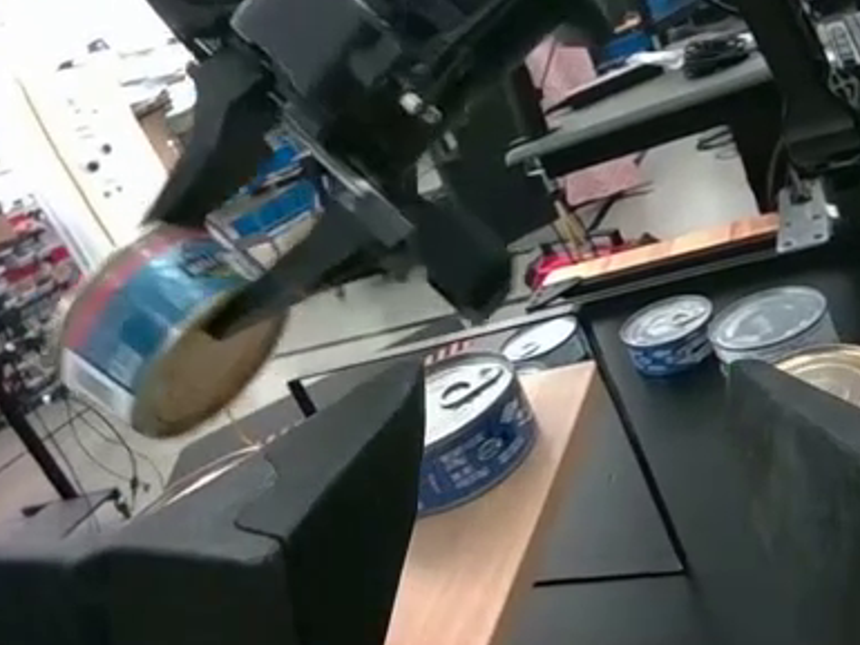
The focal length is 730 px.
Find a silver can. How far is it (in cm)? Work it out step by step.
Location: (771, 324)
Edge pixels: (714, 344), (827, 308)
Apparent size = sqrt((827 - 714)^2 + (344 - 308)^2) = 119 px
Real size ≈ 8.0 cm
Distance from the camera = focal length * real size / apparent size = 730 * 8.0 / 119 = 49.1 cm
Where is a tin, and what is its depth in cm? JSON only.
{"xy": [479, 425], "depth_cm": 30.8}
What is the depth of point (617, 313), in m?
0.784
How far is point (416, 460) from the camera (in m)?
0.099
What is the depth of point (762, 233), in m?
0.782
